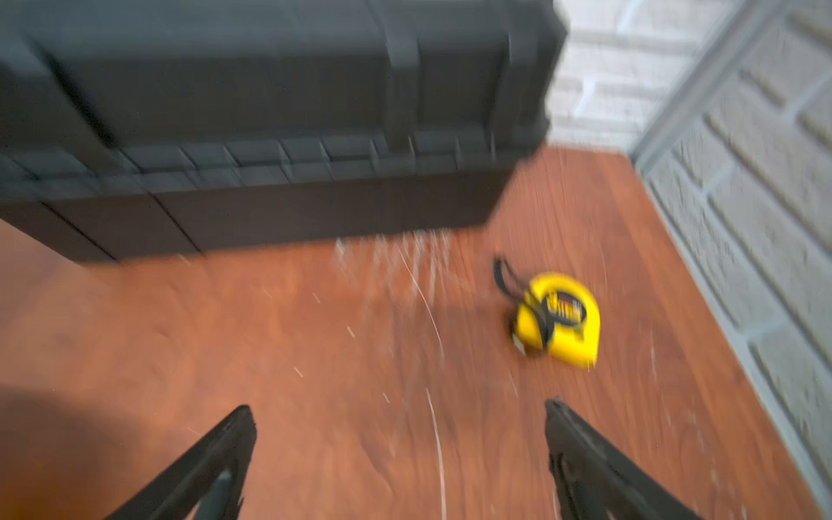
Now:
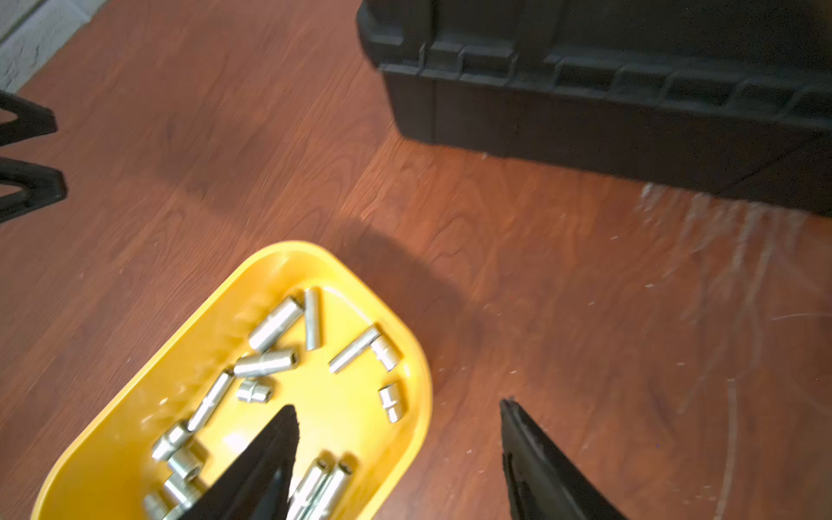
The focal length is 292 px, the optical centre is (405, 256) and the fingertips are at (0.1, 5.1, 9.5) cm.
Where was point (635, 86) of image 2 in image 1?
[209, 168]
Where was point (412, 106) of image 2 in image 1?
[54, 231]
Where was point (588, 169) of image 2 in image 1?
[282, 241]
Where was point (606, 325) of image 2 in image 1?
[314, 391]
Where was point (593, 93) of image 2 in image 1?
[182, 181]
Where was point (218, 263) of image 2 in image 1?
out of view
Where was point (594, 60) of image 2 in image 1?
[163, 150]
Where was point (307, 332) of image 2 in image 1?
out of view
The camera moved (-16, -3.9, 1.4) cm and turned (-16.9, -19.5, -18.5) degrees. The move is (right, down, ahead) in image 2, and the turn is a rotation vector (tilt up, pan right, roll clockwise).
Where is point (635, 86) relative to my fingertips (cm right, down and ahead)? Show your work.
Same point in image 1: (209, 168)
Lens distortion: small
Without the rotation = (209, 168) rotated by (16.9, 19.5, 18.5) degrees = (360, 37)
Parallax in x = 360 - 635 = -275 px
Pixels from centre = 360 - 405 = -45 px
Depth = (focal length * move right - pixels from centre * move ahead) / parallax = (292 * (-16) - (-45) * 1.4) / (-275) = (-4672 - (-63)) / (-275) = -4609 / (-275) = 16.8 cm
Right of the camera ≈ 13.3 cm
Down from the camera ≈ -9.1 cm
From the fingertips = (right, down, depth) - fingertips = (13.3, -9.1, 16.8) - (0.1, 5.1, 9.5) = (13.2, -14.2, 7.3) cm
Between the fingers? no
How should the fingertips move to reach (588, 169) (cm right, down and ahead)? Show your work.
Same point in image 1: (282, 241)
Lens distortion: small
Without the rotation = (282, 241) rotated by (16.9, 19.5, 18.5) degrees = (407, 133)
Parallax in x = 407 - 588 = -181 px
Pixels from centre = 407 - 405 = 2 px
Depth = (focal length * move right - pixels from centre * move ahead) / parallax = (292 * (-16) - 2 * 1.4) / (-181) = (-4672 - 2.8) / (-181) = -4674.8 / (-181) = 25.8 cm
Right of the camera ≈ 16.2 cm
Down from the camera ≈ -7.2 cm
From the fingertips = (right, down, depth) - fingertips = (16.2, -7.2, 25.8) - (0.1, 5.1, 9.5) = (16.1, -12.3, 16.3) cm
Between the fingers? no
